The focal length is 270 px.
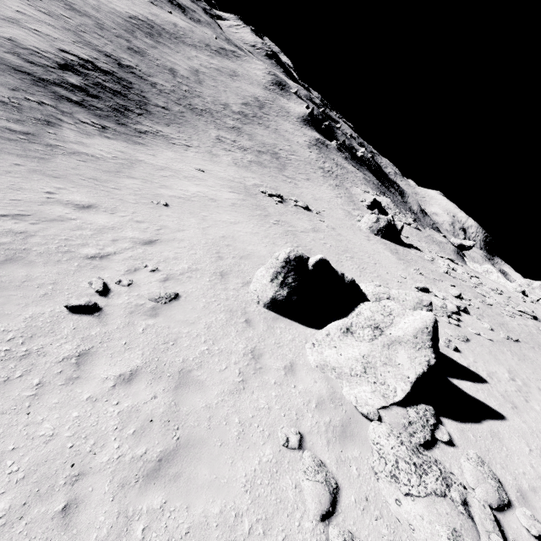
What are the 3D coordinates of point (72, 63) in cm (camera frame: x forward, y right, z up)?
(2644, -1937, 2020)

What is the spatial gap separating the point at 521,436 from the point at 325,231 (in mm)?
17386

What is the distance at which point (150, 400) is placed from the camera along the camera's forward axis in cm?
581

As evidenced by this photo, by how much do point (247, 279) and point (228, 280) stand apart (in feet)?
2.90

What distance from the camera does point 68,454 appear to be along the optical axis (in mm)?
4590

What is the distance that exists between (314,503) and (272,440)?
132 centimetres

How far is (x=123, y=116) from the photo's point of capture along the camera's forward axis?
25938 millimetres

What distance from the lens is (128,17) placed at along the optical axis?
65188 mm

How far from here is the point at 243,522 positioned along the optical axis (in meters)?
4.57

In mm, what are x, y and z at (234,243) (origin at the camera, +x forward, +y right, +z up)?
(14062, -1868, 1384)

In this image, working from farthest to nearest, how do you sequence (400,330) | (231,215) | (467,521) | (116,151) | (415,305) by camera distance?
1. (116,151)
2. (231,215)
3. (415,305)
4. (400,330)
5. (467,521)

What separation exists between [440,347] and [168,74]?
202ft

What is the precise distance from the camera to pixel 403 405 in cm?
757

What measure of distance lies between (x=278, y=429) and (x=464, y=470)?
4.74 metres

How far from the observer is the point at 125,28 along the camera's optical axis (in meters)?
56.0

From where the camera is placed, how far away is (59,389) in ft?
17.6

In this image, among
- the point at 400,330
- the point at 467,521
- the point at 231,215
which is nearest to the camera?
the point at 467,521

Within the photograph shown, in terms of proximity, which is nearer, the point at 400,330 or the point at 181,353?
the point at 181,353

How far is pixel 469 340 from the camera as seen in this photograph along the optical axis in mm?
13016

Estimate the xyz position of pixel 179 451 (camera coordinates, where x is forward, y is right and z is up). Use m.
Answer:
(5.18, -1.74, -3.47)

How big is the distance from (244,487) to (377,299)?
7.29m

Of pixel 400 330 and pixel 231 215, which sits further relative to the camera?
pixel 231 215

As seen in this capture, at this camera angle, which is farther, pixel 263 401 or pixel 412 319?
pixel 412 319
